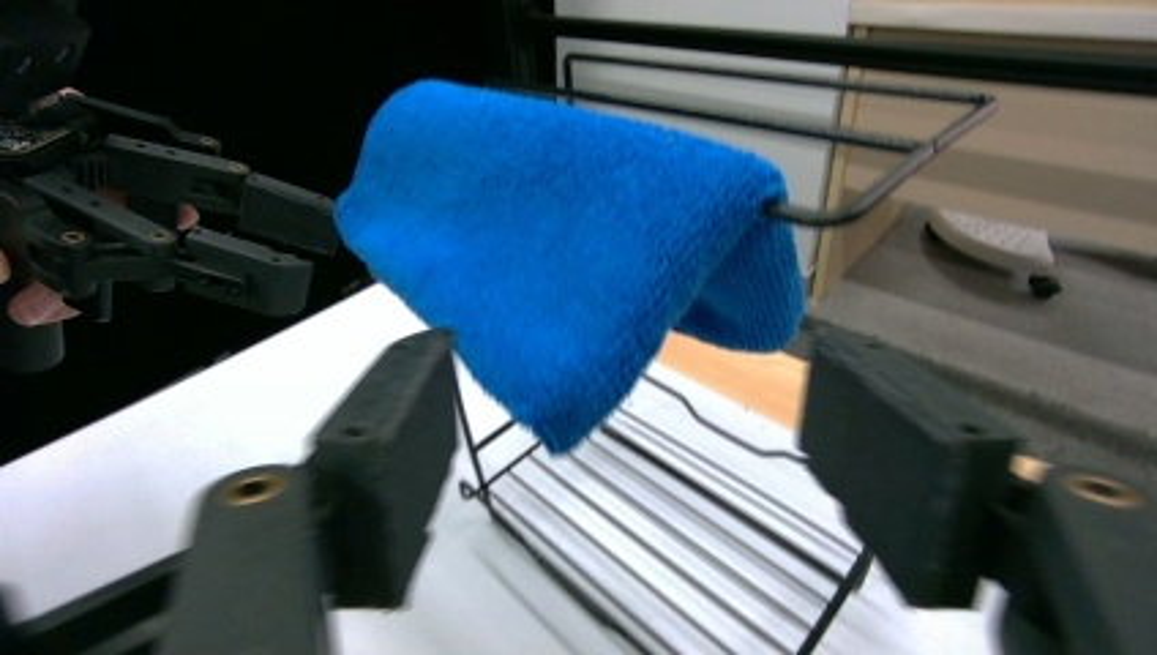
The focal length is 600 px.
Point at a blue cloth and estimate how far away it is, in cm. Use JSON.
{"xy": [555, 225], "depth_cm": 15.3}
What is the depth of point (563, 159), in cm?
15.6
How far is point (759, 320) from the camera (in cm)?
15.7
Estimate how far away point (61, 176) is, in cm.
21.3
